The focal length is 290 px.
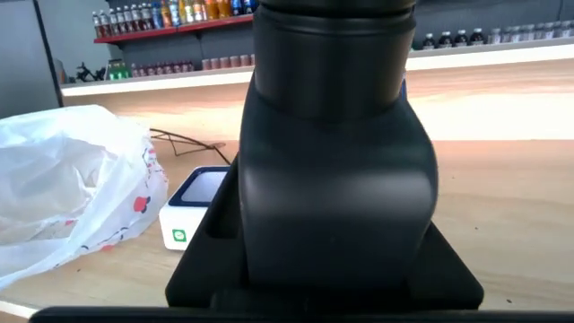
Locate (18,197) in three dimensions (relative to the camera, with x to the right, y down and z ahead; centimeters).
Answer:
(-41.3, 5.5, 44.9)

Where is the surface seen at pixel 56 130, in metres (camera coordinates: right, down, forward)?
(-0.364, -0.050, 0.462)

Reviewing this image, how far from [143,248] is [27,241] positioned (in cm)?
16.0

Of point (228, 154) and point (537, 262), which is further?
point (228, 154)

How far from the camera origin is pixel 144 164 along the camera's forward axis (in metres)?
0.422

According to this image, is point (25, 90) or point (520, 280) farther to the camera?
point (25, 90)

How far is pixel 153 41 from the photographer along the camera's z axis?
2.429m

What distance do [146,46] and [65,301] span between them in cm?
260.1

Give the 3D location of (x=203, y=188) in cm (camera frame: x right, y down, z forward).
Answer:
(-10.9, 3.5, 38.6)

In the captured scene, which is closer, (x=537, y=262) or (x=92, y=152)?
(x=537, y=262)

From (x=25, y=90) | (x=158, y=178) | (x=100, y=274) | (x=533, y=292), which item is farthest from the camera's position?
(x=25, y=90)

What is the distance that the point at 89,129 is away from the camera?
47.7cm

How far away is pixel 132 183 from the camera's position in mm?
391

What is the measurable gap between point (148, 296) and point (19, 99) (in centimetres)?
68.6

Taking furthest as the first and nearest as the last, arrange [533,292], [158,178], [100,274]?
1. [158,178]
2. [100,274]
3. [533,292]

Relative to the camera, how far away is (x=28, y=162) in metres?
0.430

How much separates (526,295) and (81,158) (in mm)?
602

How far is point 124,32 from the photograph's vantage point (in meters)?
2.375

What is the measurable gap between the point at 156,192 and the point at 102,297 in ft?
0.529

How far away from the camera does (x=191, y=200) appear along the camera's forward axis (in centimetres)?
36.1

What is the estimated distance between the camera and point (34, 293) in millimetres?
320

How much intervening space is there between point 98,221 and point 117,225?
2.7 cm

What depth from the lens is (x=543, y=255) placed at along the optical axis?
28.1cm
